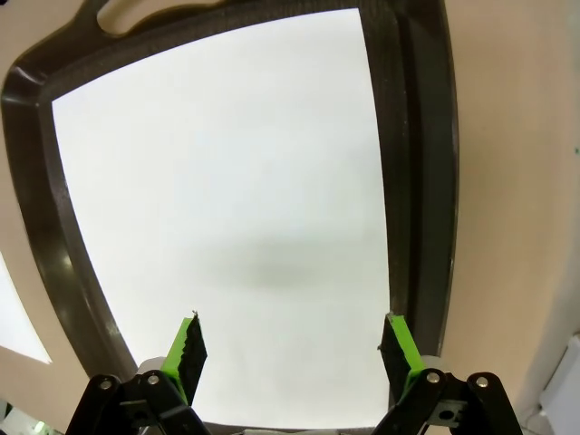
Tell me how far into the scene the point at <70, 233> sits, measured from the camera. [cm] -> 20.9
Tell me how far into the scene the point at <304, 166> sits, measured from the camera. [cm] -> 16.7
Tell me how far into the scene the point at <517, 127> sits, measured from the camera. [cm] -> 14.7
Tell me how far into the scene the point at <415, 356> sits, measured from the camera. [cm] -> 9.7
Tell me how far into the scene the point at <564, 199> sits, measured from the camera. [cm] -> 15.5
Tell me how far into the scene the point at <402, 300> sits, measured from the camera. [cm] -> 18.4
